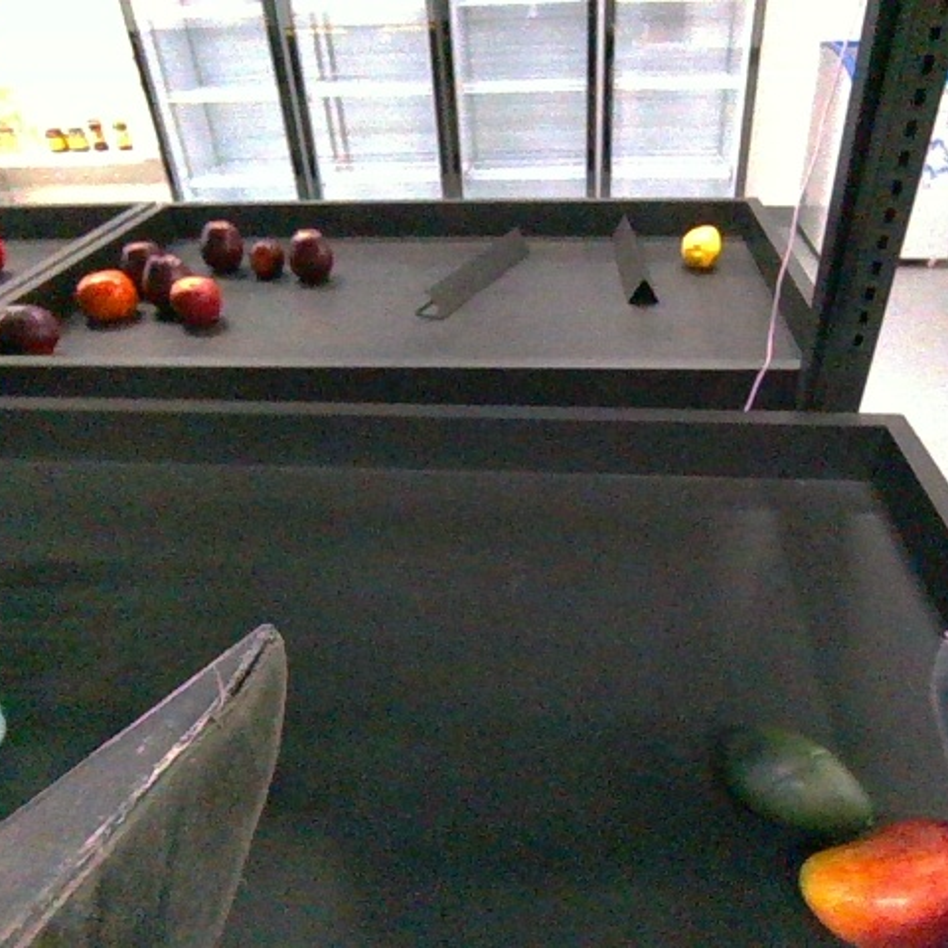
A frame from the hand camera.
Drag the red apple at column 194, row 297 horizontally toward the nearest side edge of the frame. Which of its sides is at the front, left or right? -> left
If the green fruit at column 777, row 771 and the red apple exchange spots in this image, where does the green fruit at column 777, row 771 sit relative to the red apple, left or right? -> left
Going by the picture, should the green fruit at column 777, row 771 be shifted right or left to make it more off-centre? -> right
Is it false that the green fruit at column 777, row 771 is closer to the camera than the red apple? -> no
